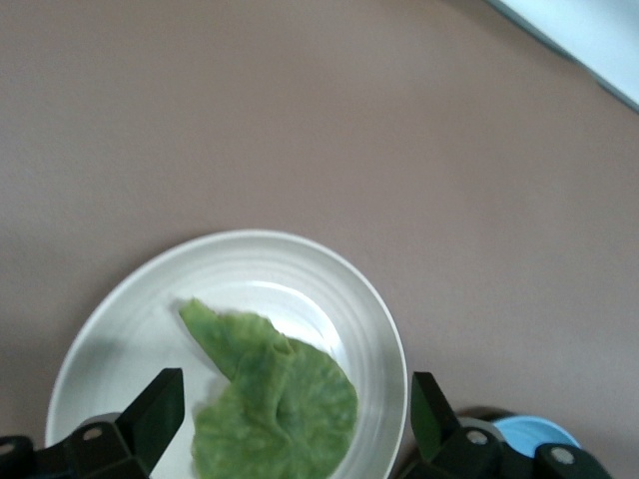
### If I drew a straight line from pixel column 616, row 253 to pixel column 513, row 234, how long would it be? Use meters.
0.140 m or so.

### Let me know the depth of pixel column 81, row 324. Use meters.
It's roughly 0.204 m from the lens.

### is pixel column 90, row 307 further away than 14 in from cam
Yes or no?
No.

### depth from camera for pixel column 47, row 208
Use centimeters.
It's about 20.2 cm away.

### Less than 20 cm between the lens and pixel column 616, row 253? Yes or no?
No.

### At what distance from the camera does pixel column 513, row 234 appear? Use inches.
Roughly 12.9 in.

